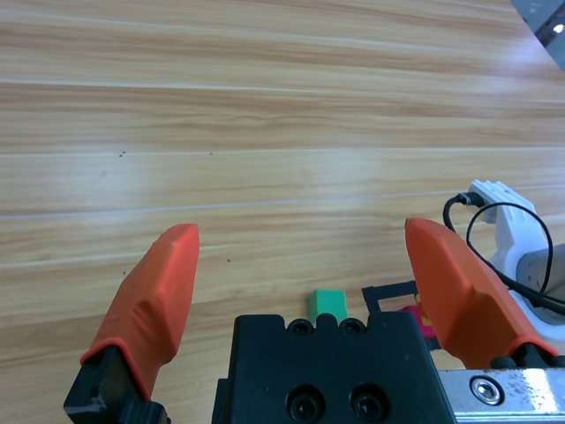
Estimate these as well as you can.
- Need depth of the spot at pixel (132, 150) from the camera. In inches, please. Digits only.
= 21.1
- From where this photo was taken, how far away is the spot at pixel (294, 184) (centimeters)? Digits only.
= 57.3
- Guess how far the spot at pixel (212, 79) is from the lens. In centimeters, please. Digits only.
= 64.4
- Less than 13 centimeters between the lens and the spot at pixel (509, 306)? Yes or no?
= Yes.
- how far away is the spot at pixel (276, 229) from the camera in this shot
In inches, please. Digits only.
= 20.8
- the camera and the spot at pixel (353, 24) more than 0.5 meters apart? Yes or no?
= Yes.
